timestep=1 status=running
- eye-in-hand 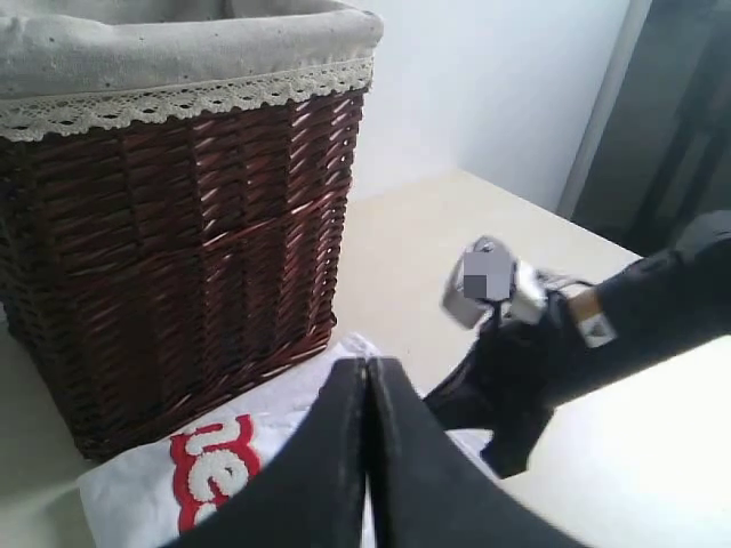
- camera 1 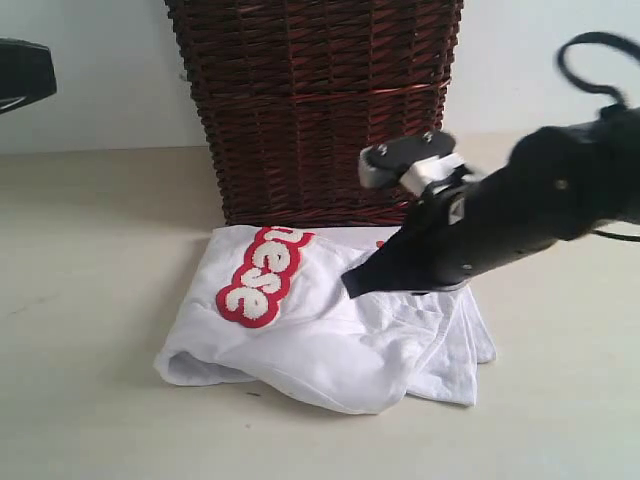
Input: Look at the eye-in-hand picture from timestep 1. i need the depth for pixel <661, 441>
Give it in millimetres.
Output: 585
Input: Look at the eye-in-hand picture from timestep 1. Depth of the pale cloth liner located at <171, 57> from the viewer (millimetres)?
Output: 339
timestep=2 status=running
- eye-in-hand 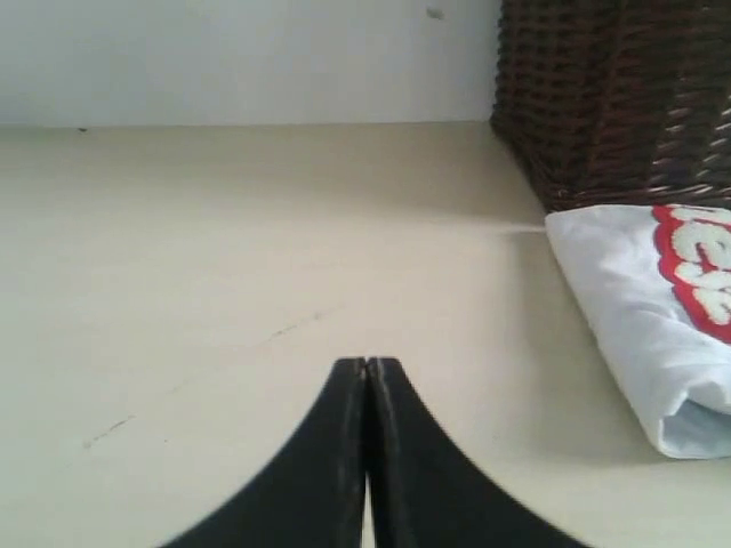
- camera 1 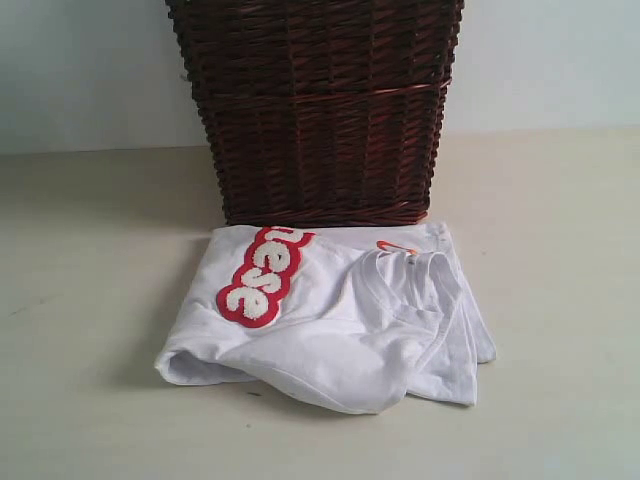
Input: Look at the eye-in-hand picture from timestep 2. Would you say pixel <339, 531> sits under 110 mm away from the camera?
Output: Yes
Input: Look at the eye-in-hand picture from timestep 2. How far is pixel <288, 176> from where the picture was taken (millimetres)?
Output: 562
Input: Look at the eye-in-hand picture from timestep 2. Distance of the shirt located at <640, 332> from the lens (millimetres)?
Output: 324
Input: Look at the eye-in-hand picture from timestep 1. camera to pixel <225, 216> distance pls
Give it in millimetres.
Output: 437
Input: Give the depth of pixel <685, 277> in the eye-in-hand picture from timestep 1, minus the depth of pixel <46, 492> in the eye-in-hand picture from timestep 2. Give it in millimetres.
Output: 57
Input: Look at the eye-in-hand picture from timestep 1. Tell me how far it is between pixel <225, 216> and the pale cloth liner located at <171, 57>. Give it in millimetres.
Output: 133
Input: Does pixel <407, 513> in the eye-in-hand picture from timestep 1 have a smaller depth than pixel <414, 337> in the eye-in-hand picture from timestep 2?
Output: Yes
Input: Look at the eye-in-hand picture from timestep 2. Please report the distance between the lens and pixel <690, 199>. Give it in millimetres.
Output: 477
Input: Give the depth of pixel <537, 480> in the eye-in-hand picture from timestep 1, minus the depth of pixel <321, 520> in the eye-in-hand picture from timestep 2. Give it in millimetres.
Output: 466
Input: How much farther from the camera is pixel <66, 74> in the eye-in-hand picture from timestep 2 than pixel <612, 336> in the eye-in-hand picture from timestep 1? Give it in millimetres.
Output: 251
